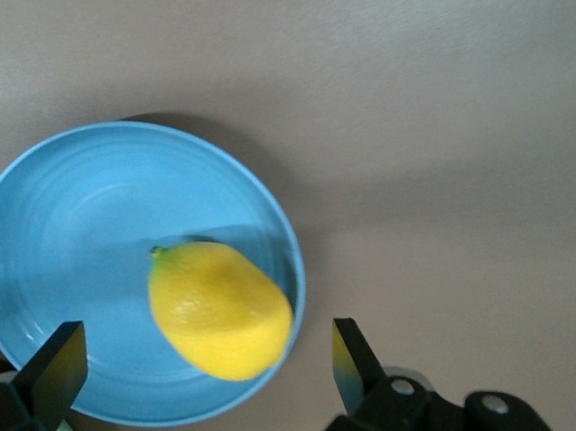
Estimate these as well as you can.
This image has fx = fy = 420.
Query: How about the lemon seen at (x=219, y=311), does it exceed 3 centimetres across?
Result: yep
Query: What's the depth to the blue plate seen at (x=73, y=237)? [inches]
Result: 10.2 inches
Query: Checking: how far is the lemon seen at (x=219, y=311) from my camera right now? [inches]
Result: 8.1 inches
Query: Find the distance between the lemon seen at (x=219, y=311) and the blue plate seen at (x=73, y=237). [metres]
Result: 0.111 metres
